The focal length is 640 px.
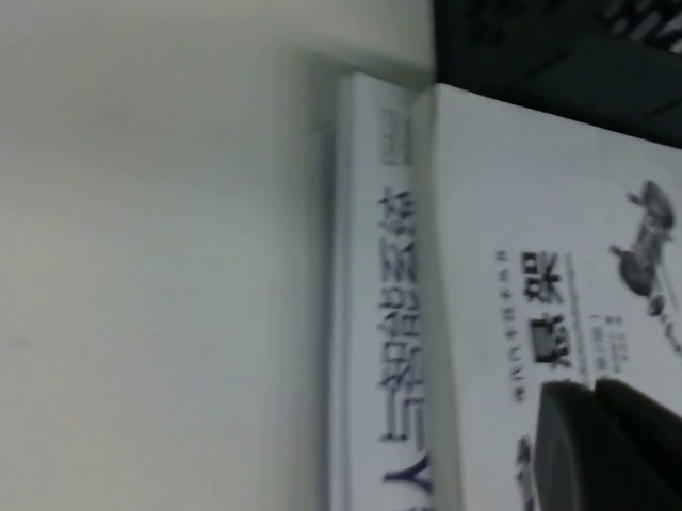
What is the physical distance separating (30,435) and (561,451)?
19.0 cm

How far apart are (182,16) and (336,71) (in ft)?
0.258

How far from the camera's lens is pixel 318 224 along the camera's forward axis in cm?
29.7

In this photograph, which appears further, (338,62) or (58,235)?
(338,62)

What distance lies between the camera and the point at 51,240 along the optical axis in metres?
0.245

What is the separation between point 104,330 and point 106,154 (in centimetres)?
7.3

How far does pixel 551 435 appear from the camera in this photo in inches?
4.17

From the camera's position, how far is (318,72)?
323mm

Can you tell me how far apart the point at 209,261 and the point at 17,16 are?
0.414 feet

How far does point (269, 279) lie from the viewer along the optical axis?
0.917 feet

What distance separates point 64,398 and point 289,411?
86mm

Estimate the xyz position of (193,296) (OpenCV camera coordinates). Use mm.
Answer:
(-59, 13, 263)

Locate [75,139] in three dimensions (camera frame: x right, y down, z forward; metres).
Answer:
(-0.105, -0.050, 0.260)

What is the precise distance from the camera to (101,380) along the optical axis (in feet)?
0.783

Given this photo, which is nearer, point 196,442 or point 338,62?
point 196,442

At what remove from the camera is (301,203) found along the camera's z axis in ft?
0.975

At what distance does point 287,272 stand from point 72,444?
10.8 cm

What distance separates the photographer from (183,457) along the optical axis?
0.243 m

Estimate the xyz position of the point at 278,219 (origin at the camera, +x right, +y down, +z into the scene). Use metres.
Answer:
(-0.026, -0.020, 0.290)

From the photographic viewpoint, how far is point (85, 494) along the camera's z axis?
22.5 centimetres
